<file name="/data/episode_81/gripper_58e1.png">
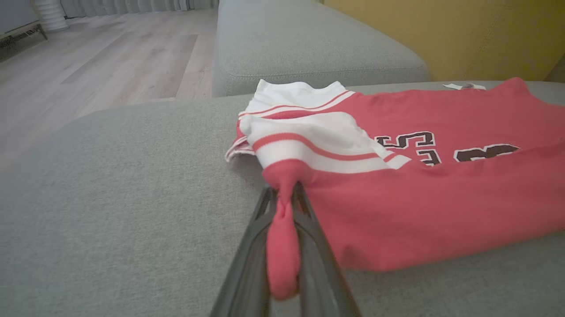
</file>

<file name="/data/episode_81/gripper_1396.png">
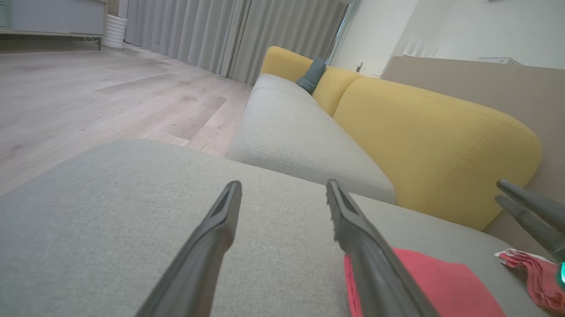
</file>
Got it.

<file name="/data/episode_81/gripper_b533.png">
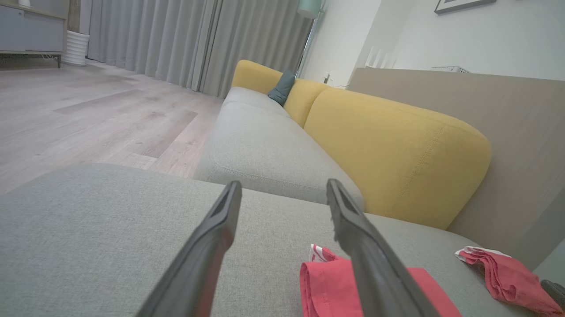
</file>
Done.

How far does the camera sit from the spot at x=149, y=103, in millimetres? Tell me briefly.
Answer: Looks like 1979mm.
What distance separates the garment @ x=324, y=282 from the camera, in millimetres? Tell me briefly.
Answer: I'd estimate 222mm.
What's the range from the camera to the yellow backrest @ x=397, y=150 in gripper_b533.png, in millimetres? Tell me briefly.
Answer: Its depth is about 722mm.
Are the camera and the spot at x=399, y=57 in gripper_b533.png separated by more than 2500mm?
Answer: No
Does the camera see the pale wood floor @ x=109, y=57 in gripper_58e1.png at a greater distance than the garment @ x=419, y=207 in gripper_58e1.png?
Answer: Yes
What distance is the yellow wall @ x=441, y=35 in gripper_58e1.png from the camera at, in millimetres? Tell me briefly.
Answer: About 547mm from the camera.
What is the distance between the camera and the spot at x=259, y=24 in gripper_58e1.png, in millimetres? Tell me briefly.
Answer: 658mm or so.
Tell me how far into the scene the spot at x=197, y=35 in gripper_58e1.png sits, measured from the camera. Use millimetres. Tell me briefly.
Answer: Somewhere near 1898mm.
